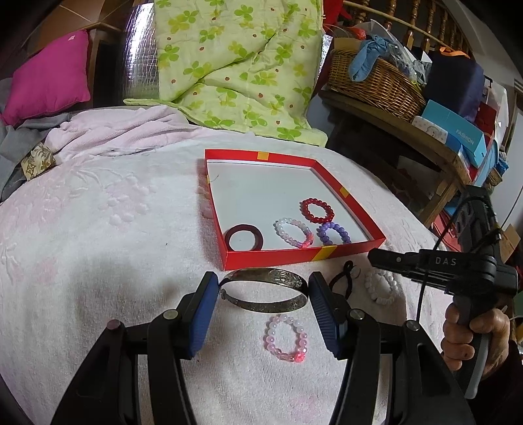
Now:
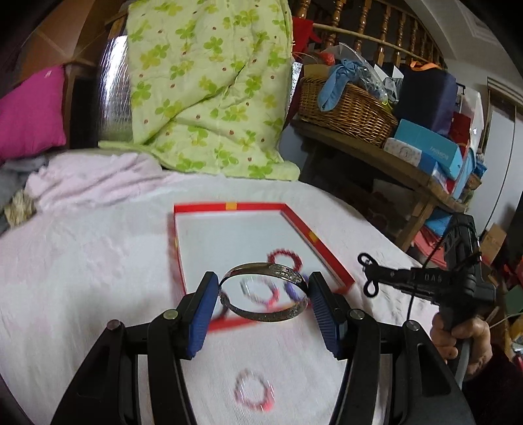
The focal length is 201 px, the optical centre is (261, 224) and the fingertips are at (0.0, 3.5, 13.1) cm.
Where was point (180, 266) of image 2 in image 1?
[212, 205]
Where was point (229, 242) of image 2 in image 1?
[261, 187]
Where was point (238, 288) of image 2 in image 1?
[272, 229]
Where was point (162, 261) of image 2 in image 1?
[192, 199]
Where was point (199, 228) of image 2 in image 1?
[231, 173]
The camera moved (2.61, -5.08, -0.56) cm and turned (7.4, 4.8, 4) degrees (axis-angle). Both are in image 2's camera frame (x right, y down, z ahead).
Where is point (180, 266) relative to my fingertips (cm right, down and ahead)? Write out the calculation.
Match in image 1: (212, 205)
Lens distortion: too large to triangulate
Depth ~ 27.7 cm
Right of the camera ~ -11.9 cm
Down from the camera ~ 6.2 cm
From the fingertips = (right, down, depth) - fingertips = (-11.9, 6.2, 27.7) - (0.0, 3.5, 13.1) = (-11.9, 2.7, 14.6) cm
Would the fingertips close on that exact spot? no
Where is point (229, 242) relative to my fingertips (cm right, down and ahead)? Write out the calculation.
Match in image 1: (261, 187)
Lens distortion: small
Corrected for the turn = (261, 187) rotated by (-7.4, -4.8, -4) degrees = (243, 214)
Shift in y = 214 - 242 = -28 px
Pixels from centre = 214 - 224 = -10 px
Depth = (focal length * move down - pixels from centre * move ahead) / shift = (201 * (-5.08) - (-10) * (-0.56)) / (-28) = (-1021.08 - 5.6) / (-28) = -1026.68 / (-28) = 36.7 cm
Right of the camera = (x - centre x) * depth / focal length = (229 - 261) * 36.7 / 201 = -5.8 cm
Down from the camera = (y - centre y) * depth / focal length = (242 - 224) * 36.7 / 201 = 3.3 cm
From the fingertips = (right, down, depth) - fingertips = (-5.8, 3.3, 36.7) - (0.0, 3.5, 13.1) = (-5.8, -0.2, 23.6) cm
Would the fingertips close on that exact spot? no
